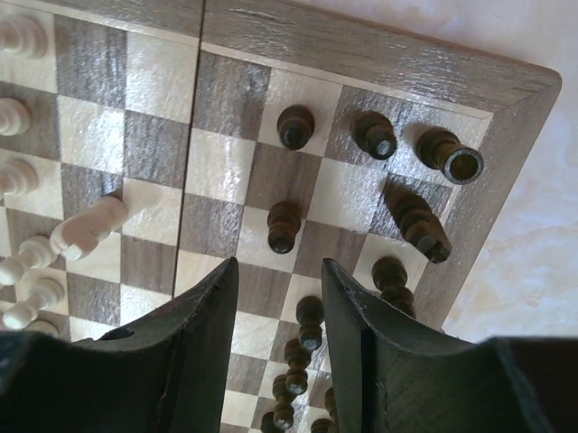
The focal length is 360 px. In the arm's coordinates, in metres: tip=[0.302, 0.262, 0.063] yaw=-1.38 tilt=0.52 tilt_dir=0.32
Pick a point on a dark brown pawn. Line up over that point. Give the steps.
Dark brown pawn: at (284, 220)
Spot straight below the gripper: (284, 243)
Error right in the image ≈ 0.000 m
Error up in the image ≈ 0.017 m
Image right, in the arm's axes = (cos(yaw), sin(yaw)) = (cos(-1.38), sin(-1.38)) = (0.190, -0.982)
Image up, in the arm's axes = (-sin(yaw), cos(yaw)) = (0.982, 0.190)
Move = error right × image right + error up × image up = 0.000 × (0.190, -0.982) + 0.017 × (0.982, 0.190) = (0.017, 0.003) m
New position = tip + move = (0.302, 0.262) + (0.017, 0.003) = (0.319, 0.265) m
Distance to move = √(0.017² + 0.003²) = 0.017 m
Lined up already (within 0.02 m)? 0.017 < 0.02, so yes
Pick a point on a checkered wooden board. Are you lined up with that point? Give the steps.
Checkered wooden board: at (109, 95)
Spot straight below the gripper: (284, 243)
Error right in the image ≈ -0.075 m
Error up in the image ≈ 0.067 m
Image right, in the arm's axes = (cos(yaw), sin(yaw)) = (cos(-1.38), sin(-1.38)) = (0.190, -0.982)
Image up, in the arm's axes = (-sin(yaw), cos(yaw)) = (0.982, 0.190)
Move = error right × image right + error up × image up = -0.075 × (0.190, -0.982) + 0.067 × (0.982, 0.190) = (0.052, 0.086) m
New position = tip + move = (0.302, 0.262) + (0.052, 0.086) = (0.354, 0.348) m
Distance to move = √(0.052² + 0.086²) = 0.100 m
Lined up (within 0.02 m)? 0.100 ≥ 0.02, so no
